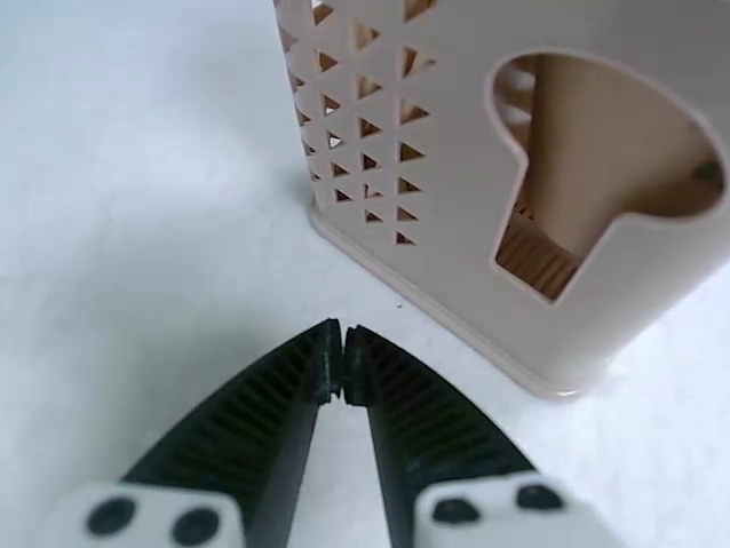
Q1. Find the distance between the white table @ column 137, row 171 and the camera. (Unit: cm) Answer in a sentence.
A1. The z-distance from the camera to the white table @ column 137, row 171 is 26.6 cm.

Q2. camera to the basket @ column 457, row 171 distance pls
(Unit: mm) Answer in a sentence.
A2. In this image, the depth of the basket @ column 457, row 171 is roughly 141 mm.

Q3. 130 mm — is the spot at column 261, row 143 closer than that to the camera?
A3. no

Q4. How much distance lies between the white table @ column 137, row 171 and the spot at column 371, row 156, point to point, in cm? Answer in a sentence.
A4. A straight line from the white table @ column 137, row 171 to the spot at column 371, row 156 would be 15.8 cm long.

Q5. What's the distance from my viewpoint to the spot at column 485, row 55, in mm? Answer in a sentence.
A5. The distance from the camera to the spot at column 485, row 55 is 107 mm.

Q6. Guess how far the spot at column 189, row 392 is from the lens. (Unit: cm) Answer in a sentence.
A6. The z-distance from the camera to the spot at column 189, row 392 is 20.6 cm.

